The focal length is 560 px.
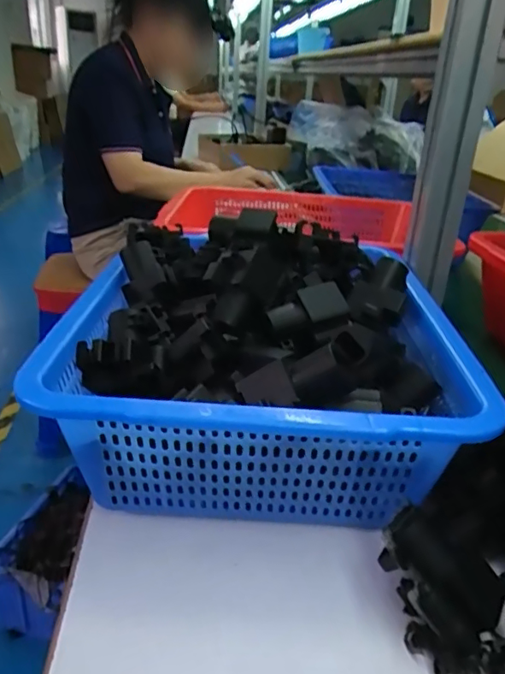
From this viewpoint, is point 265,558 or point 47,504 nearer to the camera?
point 265,558

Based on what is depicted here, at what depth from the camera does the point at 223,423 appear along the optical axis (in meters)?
0.310

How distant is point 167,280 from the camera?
49.8 centimetres

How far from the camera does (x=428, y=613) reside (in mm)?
303

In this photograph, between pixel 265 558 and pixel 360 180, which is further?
pixel 360 180

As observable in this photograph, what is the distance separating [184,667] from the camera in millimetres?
307

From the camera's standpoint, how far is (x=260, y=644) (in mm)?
318

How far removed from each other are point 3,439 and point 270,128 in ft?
4.669

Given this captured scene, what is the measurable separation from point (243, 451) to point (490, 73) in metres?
0.414

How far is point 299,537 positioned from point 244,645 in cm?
8.9

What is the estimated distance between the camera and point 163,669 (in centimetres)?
30.6

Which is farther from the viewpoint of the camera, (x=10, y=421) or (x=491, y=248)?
(x=10, y=421)

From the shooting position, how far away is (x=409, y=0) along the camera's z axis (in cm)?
211.7

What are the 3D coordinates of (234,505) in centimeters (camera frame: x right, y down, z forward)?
(-1.3, 11.8, 38.7)

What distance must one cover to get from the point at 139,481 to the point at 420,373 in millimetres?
209

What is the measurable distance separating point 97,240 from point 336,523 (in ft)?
4.288

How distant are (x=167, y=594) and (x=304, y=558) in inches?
3.66

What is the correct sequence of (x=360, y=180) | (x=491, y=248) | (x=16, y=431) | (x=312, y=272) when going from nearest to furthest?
(x=312, y=272)
(x=491, y=248)
(x=360, y=180)
(x=16, y=431)

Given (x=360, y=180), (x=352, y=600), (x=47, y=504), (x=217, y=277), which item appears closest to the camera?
(x=352, y=600)

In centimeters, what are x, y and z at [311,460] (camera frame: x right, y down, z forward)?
(3.7, 7.8, 35.0)

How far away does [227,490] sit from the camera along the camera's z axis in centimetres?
37.6

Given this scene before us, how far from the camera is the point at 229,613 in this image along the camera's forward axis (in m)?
0.335

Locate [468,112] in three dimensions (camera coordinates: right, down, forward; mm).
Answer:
(203, -211, 527)
